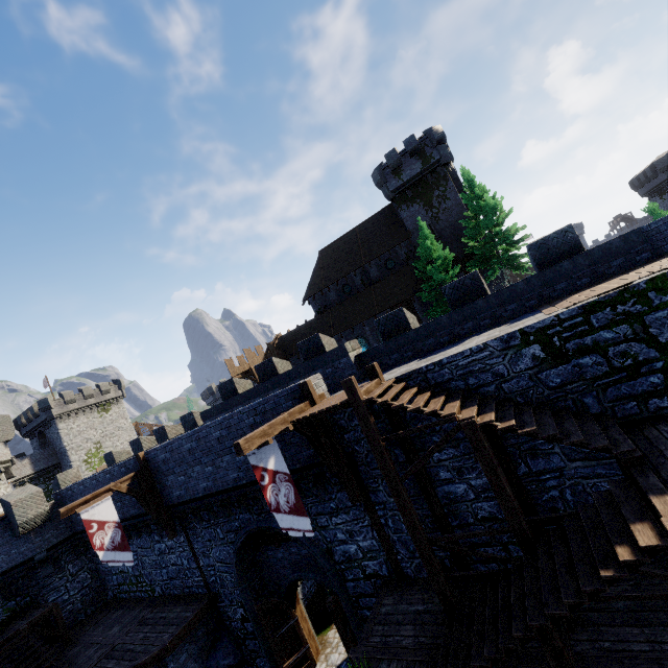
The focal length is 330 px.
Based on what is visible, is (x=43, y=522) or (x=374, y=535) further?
(x=43, y=522)

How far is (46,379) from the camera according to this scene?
50.7m

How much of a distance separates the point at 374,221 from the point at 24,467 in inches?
2230

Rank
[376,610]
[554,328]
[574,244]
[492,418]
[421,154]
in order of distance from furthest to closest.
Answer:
[421,154]
[574,244]
[376,610]
[554,328]
[492,418]

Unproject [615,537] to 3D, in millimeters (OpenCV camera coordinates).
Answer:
(4454, 3215, 5289)

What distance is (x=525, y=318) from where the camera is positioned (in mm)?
9609

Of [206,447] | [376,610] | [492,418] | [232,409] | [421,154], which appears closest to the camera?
[492,418]

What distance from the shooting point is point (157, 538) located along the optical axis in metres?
16.4

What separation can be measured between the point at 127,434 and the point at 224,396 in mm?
47816

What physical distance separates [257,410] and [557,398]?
8.98 m

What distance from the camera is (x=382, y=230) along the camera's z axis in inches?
1526

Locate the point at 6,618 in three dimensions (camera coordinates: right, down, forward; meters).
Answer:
(-16.26, 14.13, 16.59)

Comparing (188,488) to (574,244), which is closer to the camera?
(574,244)

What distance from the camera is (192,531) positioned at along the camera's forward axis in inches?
595

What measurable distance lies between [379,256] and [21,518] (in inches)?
1368

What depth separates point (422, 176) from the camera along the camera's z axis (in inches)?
1356

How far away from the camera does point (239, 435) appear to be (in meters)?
12.3

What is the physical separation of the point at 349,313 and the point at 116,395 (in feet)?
143

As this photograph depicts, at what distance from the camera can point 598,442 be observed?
6.36 m

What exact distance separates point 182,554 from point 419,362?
47.4 ft

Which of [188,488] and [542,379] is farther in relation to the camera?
[188,488]

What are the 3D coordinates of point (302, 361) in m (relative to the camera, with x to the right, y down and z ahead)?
(-3.91, 3.40, 41.06)

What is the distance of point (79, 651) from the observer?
49.6ft
